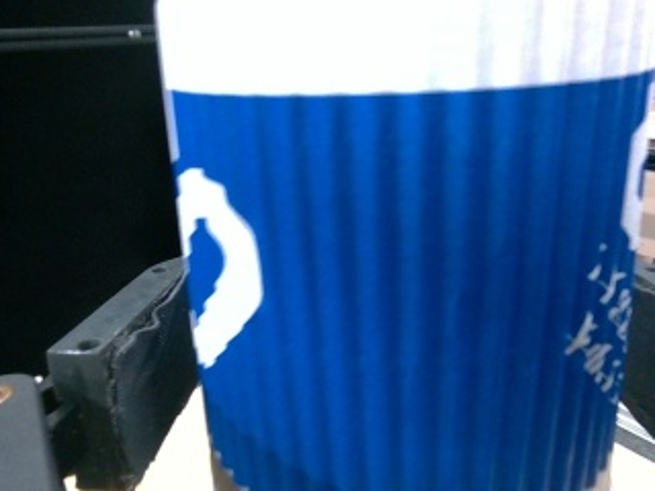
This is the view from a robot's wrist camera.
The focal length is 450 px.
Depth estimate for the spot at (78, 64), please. about 100.4 centimetres
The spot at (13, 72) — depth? about 93.8 centimetres
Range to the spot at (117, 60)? about 104.7 centimetres
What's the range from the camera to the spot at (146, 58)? about 108.4 centimetres
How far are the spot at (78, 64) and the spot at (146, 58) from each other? about 14.7 centimetres
